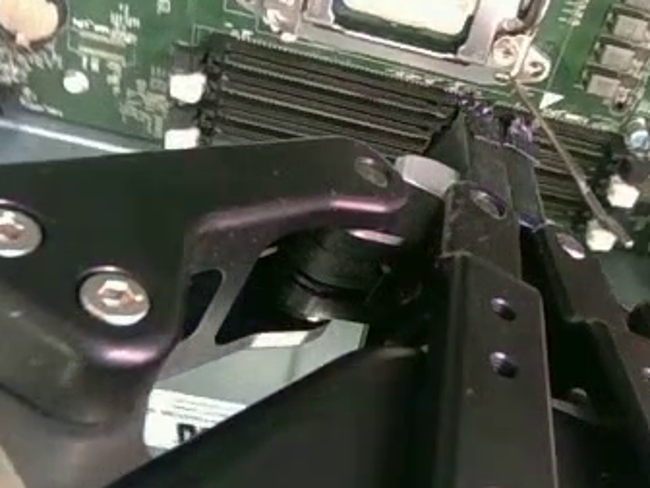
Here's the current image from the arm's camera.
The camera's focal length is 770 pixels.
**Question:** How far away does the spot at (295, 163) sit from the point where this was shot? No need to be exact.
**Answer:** Roughly 10 cm

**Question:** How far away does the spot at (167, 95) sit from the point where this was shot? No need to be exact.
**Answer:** Roughly 27 cm

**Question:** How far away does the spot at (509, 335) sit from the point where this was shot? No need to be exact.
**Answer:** Roughly 9 cm

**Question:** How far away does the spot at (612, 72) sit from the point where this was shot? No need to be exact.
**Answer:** Roughly 23 cm

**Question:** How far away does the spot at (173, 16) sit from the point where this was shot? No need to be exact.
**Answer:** Roughly 25 cm

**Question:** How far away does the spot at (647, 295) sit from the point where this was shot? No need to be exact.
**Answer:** Roughly 27 cm

